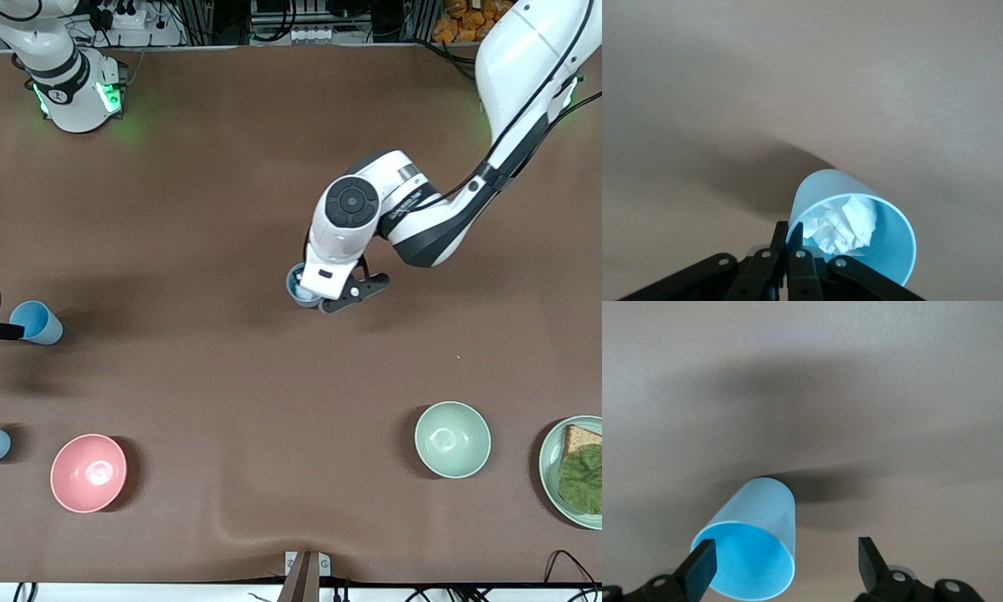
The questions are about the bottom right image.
the cup located at (752, 551) camera range (m) ... 0.225
the surface at (780, 487) z-depth (m) ... 0.228
nearer of the surface at (775, 382) and the surface at (656, 570) ... surface at (775, 382)
camera range to the surface at (715, 339) (m) ... 0.192
3D distance between the cup located at (752, 551) and the surface at (932, 377) (m) ... 0.215
est. distance the surface at (780, 487) to the surface at (715, 339) (m) ... 0.137
the surface at (773, 491) camera distance (m) ... 0.212
farther object (the surface at (863, 504) | the surface at (932, 377)) ... surface at (863, 504)
